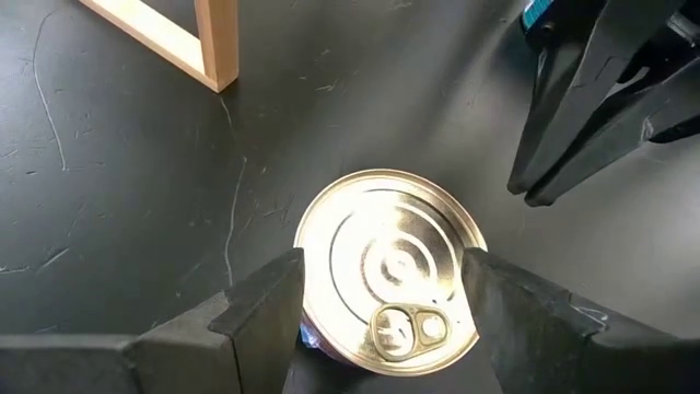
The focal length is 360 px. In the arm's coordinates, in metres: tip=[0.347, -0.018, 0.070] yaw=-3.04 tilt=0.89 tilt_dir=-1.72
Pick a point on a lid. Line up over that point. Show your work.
Lid: at (387, 230)
Where the gripper would land: (355, 289)
Offset right in the image ≈ 0.014 m
Offset up in the image ≈ 0.026 m
Image right, in the arm's axes = (cos(yaw), sin(yaw)) = (cos(-3.04), sin(-3.04)) = (-0.995, -0.101)
Image up, in the arm's axes = (-sin(yaw), cos(yaw)) = (0.101, -0.995)
Move = offset right · image right + offset up · image up = 0.014 · (-0.995, -0.101) + 0.026 · (0.101, -0.995) = (-0.011, -0.027) m
New position = tip + move = (0.347, -0.018) + (-0.011, -0.027) = (0.336, -0.045) m
Distance to move = √((-0.011)² + (-0.027)²) = 0.029 m
Lined up to begin with (within 0.02 m)? 0.029 ≥ 0.02, so no
